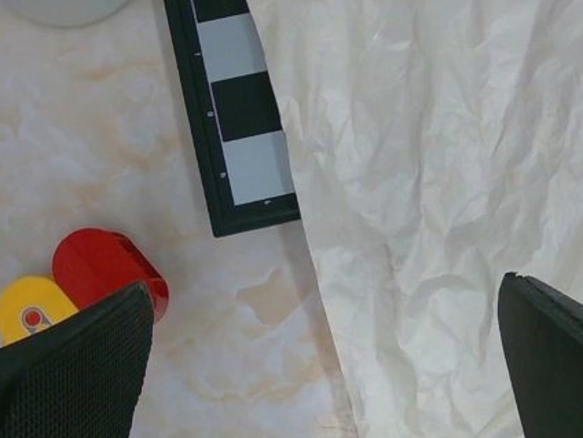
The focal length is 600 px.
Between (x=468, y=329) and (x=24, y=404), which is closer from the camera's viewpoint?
(x=24, y=404)

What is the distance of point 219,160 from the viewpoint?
13.25 inches

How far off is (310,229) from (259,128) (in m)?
0.065

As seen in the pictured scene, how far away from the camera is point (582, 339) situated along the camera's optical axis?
10.0cm

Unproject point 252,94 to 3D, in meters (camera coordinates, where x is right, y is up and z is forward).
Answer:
(-0.022, 0.071, 0.339)

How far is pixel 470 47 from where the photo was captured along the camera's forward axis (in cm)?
32.4

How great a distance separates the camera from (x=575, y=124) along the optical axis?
31.0 centimetres

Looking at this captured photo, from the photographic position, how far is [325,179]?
327 millimetres

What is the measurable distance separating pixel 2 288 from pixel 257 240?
0.490 ft

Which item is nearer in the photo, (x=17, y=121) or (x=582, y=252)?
(x=582, y=252)

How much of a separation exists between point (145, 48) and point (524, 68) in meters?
0.222

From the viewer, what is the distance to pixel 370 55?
33.0 centimetres

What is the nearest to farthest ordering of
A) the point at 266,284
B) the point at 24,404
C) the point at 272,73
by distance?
1. the point at 24,404
2. the point at 272,73
3. the point at 266,284

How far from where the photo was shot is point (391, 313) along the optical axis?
32.7 centimetres

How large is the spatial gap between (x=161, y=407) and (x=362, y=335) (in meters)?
0.123

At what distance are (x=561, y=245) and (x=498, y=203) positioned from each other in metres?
0.042

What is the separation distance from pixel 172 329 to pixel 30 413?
26.3cm

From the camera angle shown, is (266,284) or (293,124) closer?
(293,124)

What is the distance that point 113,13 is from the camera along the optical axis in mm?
366

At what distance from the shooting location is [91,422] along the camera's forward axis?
11.2 cm

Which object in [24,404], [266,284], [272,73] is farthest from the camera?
[266,284]

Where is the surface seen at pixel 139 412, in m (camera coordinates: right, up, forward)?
(-0.086, -0.110, 0.346)

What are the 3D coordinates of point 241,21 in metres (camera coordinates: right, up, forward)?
(-0.028, 0.113, 0.343)
